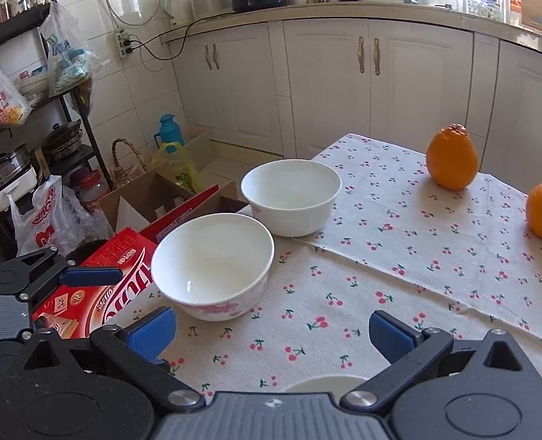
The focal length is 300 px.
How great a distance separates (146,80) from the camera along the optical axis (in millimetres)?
1541

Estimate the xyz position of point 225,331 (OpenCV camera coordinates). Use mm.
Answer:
(-41, 99, 254)

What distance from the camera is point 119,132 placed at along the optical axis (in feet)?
5.033

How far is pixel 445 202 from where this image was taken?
368mm

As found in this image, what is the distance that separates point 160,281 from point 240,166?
1.530m

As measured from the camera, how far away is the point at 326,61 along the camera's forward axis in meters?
1.066

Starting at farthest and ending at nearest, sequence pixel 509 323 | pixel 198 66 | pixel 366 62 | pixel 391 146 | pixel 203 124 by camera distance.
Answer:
pixel 203 124 > pixel 198 66 > pixel 366 62 > pixel 391 146 > pixel 509 323

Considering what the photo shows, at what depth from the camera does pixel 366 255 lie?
12.16 inches

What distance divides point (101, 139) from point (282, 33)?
1105 mm

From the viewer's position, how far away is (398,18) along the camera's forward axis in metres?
0.758

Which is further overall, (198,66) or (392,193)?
(198,66)

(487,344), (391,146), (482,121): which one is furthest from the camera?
(482,121)

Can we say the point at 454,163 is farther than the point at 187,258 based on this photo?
Yes

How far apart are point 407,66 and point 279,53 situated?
22.18 inches

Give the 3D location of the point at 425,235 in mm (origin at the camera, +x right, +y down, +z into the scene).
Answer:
(182, 15, 323)

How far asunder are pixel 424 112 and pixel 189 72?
131.1cm

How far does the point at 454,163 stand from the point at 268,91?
1.149 metres

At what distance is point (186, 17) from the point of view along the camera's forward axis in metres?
1.421

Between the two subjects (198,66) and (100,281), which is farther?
(198,66)

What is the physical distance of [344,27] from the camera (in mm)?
931

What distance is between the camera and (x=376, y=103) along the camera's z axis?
104.1cm

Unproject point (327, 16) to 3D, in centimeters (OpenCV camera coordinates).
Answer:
(20.3, -75.6, 91.1)

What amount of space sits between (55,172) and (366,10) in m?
1.408
